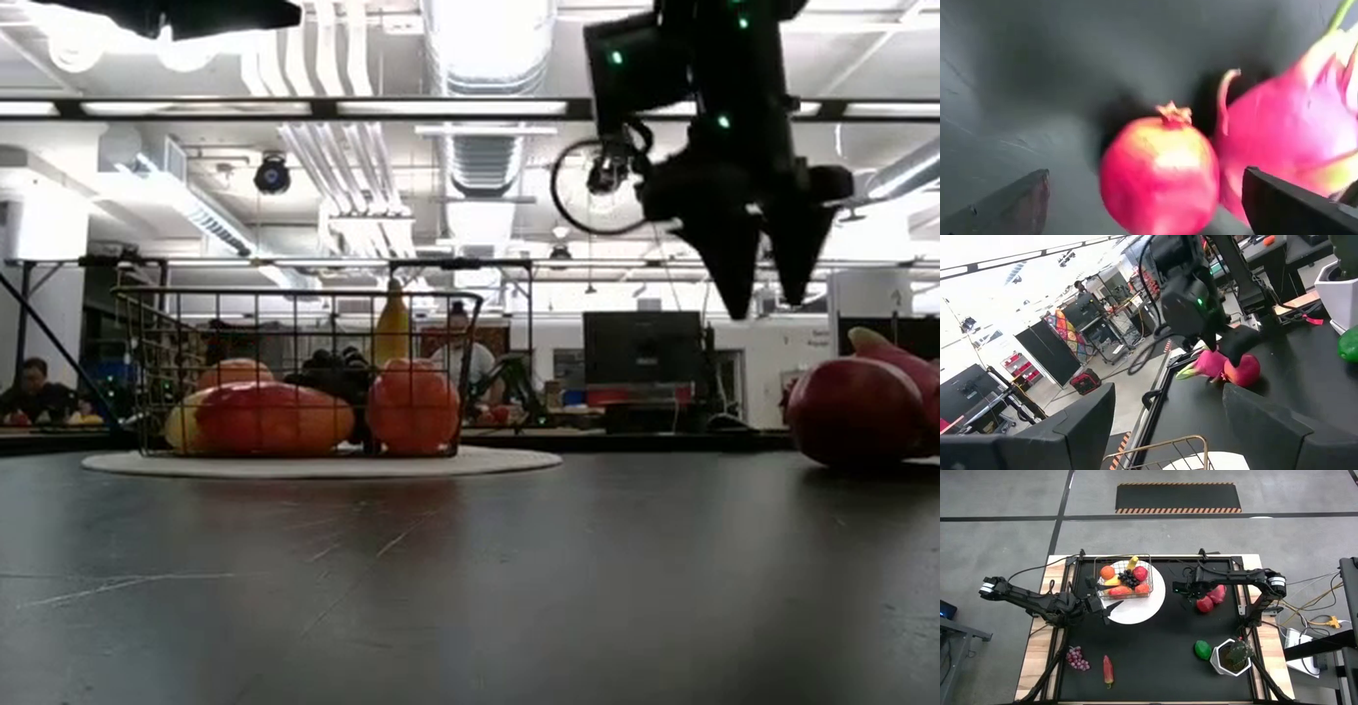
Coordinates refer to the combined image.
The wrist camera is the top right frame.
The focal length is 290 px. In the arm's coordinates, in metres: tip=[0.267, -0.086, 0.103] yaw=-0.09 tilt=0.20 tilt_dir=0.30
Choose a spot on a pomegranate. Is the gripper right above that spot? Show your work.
Pomegranate: at (1158, 194)
Going straight down, the gripper lands at: (1111, 117)
Gap right in the image: about 0.019 m
Gap up in the image: about -0.033 m
Image right, in the arm's axes = (cos(yaw), sin(yaw)) = (cos(-0.09), sin(-0.09)) = (0.996, -0.090)
Image up, in the arm's axes = (-sin(yaw), cos(yaw)) = (0.090, 0.996)
Move = gap right * image right + gap up * image up = 0.019 * (0.996, -0.090) + (-0.033) * (0.090, 0.996) = (0.016, -0.035) m
Target = tip + move = (0.267, -0.086) + (0.016, -0.035) = (0.283, -0.121) m
Distance to move = sqrt(0.016^2 + (-0.035)^2) = 0.038 m
Lined up (within 0.02 m)? 0.038 >= 0.02, so no
